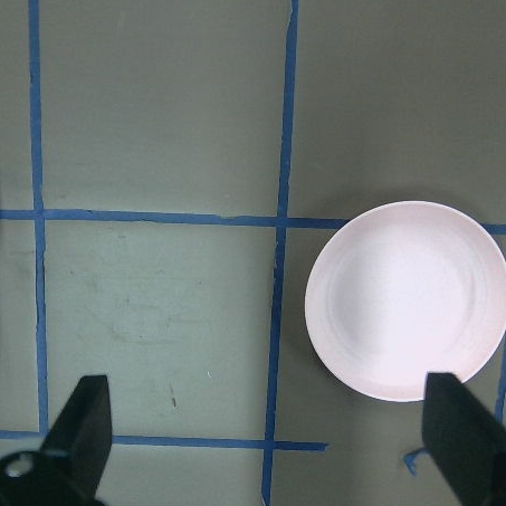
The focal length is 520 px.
The distance separating the plate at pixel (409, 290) from the fingertips is 395 mm.
